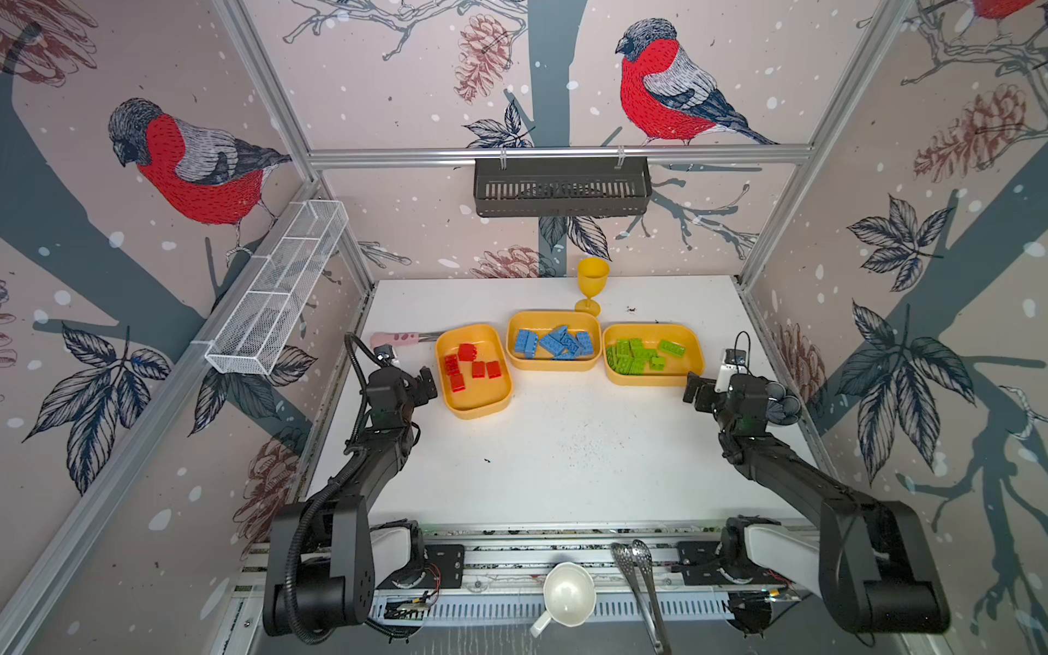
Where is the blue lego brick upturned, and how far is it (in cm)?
(526, 340), 106.8 cm
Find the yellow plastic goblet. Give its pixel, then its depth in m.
(593, 274), 1.062 m
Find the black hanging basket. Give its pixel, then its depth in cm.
(620, 186), 97.9 cm
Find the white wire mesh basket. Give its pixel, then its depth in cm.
(293, 255), 87.2 cm
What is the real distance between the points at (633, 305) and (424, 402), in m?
0.677
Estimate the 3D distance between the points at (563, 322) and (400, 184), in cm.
57.1
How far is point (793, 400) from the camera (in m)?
0.918
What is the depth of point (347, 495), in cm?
46.3
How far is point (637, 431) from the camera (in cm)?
92.9
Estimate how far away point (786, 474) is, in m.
0.564
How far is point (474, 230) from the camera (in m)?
1.165
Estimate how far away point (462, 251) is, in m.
1.222
